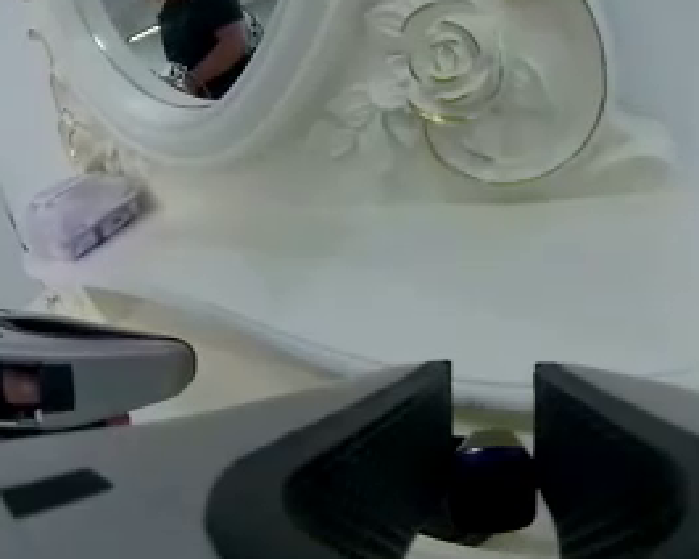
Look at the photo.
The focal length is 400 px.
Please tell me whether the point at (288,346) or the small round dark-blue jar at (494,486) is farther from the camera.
point at (288,346)
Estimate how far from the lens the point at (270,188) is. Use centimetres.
34.4
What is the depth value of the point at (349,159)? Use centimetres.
28.0
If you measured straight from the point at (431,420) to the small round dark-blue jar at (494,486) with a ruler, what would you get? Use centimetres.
2.7
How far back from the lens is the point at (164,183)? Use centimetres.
43.9
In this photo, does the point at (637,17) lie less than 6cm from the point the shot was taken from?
no
